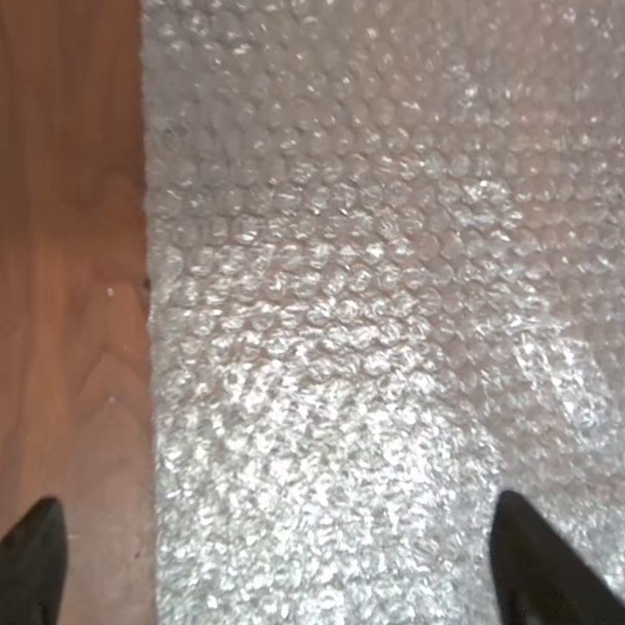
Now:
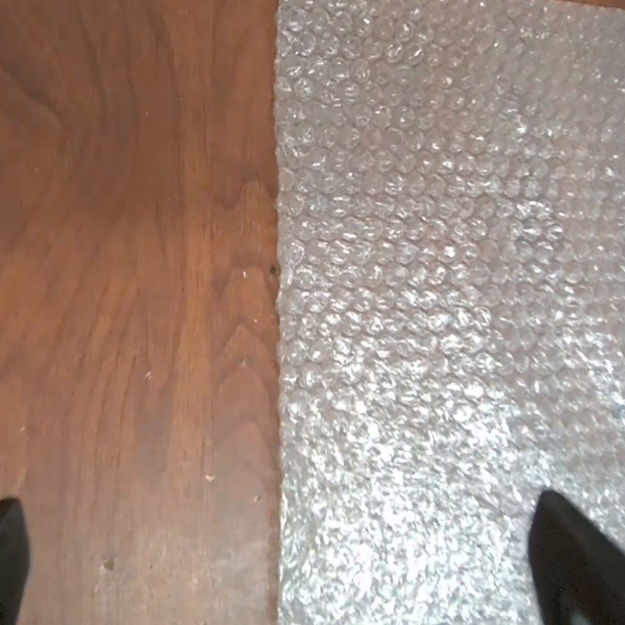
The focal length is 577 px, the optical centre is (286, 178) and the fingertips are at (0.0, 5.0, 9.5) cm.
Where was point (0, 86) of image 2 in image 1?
out of view
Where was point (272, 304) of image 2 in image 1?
[144, 327]
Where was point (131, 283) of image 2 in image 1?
out of view
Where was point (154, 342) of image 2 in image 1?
out of view
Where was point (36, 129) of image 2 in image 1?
out of view
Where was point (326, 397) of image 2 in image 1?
[217, 436]
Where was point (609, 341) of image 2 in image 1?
[580, 347]
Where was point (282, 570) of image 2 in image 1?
out of view
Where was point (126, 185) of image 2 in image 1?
out of view
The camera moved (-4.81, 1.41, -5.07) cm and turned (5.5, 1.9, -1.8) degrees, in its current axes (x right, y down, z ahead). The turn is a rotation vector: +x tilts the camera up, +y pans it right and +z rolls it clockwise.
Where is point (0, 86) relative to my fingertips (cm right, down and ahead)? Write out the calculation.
Match in image 1: out of view, so can't triangulate
Depth ≈ 21.6 cm
Right of the camera = (x − centre x) × depth ÷ focal length = (0 − 286) × 21.6 ÷ 577 = -10.7 cm
Down from the camera = (y − centre y) × depth ÷ focal length = (86 − 178) × 21.6 ÷ 577 = -3.4 cm
Offset = (right, down, depth) − fingertips = (-10.7, -3.4, 21.6) − (0.0, 5.0, 9.5) = (-10.7, -8.4, 12.1) cm
Between the fingers? no
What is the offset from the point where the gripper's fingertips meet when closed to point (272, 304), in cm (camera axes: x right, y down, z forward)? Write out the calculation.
Match in image 1: (144, 327)
Lens distortion: small
Without the rotation = (144, 327) rotated by (-5.5, -1.9, 1.8) degrees = (113, 384)
Shift in x = 113 − 272 = -159 px
Pixels from centre = 113 − 286 = -173 px
Depth = (focal length × move right − pixels from centre × move ahead) ÷ shift = (577 × (-4.81) − (-173) × (-5.07)) ÷ (-159) = (-2775.37 − 877.11) ÷ (-159) = -3652.48 ÷ (-159) = 23.0 cm
Right of the camera ≈ -0.6 cm
Down from the camera ≈ 4.7 cm
Offset = (right, down, depth) − fingertips = (-0.6, 4.7, 23.0) − (0.0, 5.0, 9.5) = (-0.6, -0.3, 13.5) cm
Between the fingers? no
